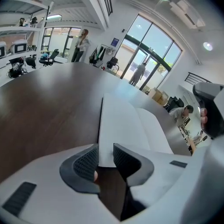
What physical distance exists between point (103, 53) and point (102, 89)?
11.884ft

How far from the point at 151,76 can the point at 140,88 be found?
1076mm

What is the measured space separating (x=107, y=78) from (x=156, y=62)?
4868mm

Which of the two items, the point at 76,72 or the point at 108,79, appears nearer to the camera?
the point at 76,72

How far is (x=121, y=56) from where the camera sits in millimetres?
3172

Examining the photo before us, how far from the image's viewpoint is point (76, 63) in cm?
41.6

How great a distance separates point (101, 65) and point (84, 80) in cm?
365.1

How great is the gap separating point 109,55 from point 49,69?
3.757m

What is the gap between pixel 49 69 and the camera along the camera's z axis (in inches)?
8.42

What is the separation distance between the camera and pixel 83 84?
25.1 centimetres

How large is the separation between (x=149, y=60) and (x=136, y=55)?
34.88 inches

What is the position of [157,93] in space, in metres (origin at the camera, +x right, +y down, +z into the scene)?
(2.607, -1.050, 3.381)

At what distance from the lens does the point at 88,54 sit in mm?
2849

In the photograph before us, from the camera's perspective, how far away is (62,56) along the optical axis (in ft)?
9.443

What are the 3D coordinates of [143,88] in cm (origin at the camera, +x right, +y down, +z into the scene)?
(223.8, -165.5, 431.1)

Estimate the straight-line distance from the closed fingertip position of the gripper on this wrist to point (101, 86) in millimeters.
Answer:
274

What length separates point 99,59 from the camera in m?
2.813

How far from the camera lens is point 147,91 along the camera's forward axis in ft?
13.360

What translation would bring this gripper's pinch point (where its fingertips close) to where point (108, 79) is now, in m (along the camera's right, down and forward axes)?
(-0.020, -0.283, 0.326)

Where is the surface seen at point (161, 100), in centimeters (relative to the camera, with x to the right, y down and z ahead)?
(304.9, -69.7, 357.5)

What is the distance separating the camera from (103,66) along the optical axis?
10.243 ft
